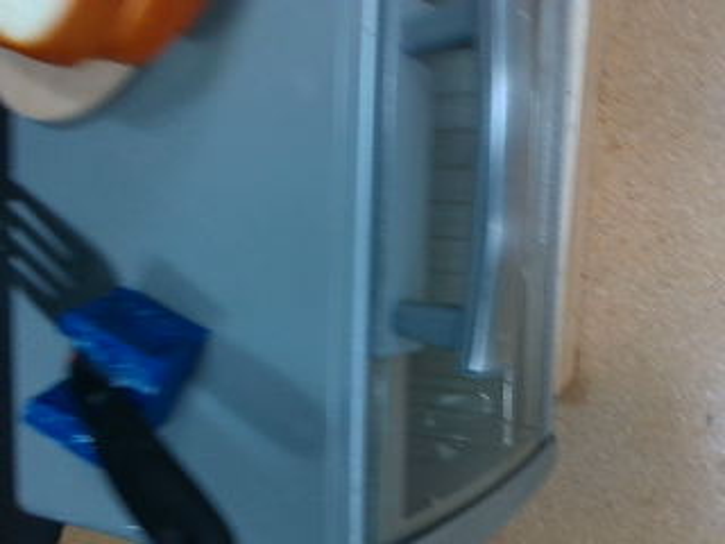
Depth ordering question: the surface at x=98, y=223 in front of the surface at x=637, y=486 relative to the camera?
yes
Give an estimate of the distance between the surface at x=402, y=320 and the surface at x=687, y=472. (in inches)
11.2 in
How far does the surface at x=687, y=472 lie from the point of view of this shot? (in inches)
17.1 in
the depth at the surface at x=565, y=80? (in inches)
14.9 in
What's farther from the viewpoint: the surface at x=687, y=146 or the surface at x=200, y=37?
the surface at x=687, y=146
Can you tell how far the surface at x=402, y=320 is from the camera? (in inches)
9.7 in
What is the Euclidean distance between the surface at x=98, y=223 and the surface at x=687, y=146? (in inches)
13.2 in
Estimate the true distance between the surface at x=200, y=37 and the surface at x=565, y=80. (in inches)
7.9 in
